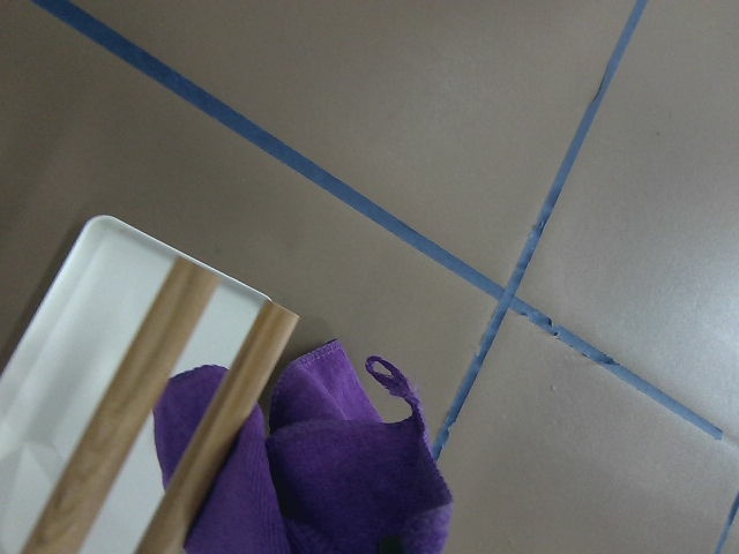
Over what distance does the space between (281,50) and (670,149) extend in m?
0.342

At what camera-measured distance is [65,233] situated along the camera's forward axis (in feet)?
0.883

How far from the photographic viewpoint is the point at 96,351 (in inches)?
11.12

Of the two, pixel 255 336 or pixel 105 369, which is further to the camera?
pixel 105 369

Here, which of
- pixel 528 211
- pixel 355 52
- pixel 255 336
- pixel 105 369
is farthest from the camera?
pixel 528 211

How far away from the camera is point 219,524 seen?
19.5 cm

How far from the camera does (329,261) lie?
333 millimetres

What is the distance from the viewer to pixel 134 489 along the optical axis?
30.1 centimetres

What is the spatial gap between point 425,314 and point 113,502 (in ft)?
0.715

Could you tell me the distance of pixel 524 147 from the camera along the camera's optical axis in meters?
0.388

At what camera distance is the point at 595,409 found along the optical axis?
45.4cm

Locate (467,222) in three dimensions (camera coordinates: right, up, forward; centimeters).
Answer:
(6.8, 4.1, 37.5)

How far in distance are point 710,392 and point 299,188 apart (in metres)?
0.458

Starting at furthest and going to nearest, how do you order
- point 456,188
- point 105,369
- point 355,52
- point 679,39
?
point 679,39 > point 456,188 > point 355,52 > point 105,369

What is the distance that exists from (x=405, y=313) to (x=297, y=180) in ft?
0.375

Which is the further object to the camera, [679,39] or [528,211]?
[679,39]

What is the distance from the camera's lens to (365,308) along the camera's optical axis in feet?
1.142

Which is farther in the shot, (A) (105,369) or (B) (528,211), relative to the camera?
(B) (528,211)

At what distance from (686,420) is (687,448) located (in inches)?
1.16

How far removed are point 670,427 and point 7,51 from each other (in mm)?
572

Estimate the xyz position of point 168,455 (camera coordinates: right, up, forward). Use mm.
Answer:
(-82, -72, 219)

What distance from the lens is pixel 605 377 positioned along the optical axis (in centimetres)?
45.5

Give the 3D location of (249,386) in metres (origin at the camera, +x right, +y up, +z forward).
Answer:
(-0.047, -0.042, 0.211)
